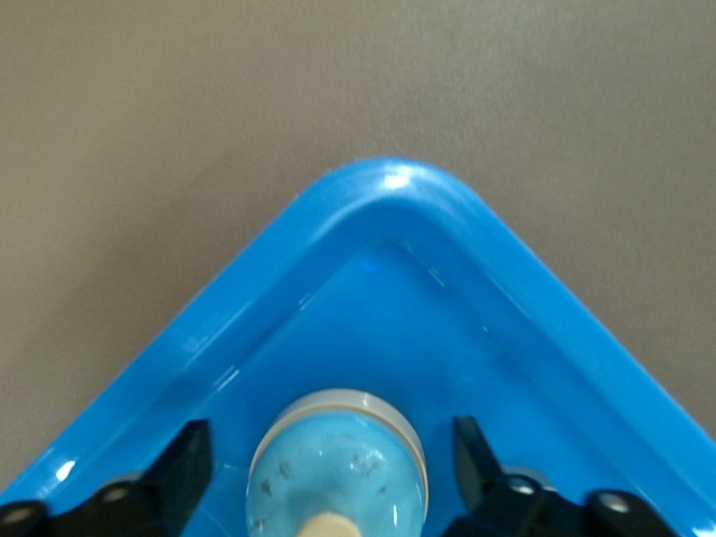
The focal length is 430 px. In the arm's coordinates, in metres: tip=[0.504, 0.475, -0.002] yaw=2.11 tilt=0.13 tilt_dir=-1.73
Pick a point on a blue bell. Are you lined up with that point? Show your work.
Blue bell: at (336, 471)
Spot straight below the gripper: (331, 427)
Offset right in the picture ≈ 0.007 m
Offset up in the picture ≈ 0.000 m
Picture right, in the arm's axes = (cos(yaw), sin(yaw)) = (cos(2.11), sin(2.11)) = (-0.513, 0.858)
Picture up, in the arm's axes = (-sin(yaw), cos(yaw)) = (-0.858, -0.513)
Move = offset right × picture right + offset up × picture up = 0.007 × (-0.513, 0.858) + 0.000 × (-0.858, -0.513) = (-0.004, 0.006) m
Goal = tip + move = (0.504, 0.475) + (-0.004, 0.006) = (0.500, 0.481) m
Distance to move = √((-0.004)² + 0.006²) = 0.007 m
Lined up (within 0.02 m)? 0.007 < 0.02, so yes
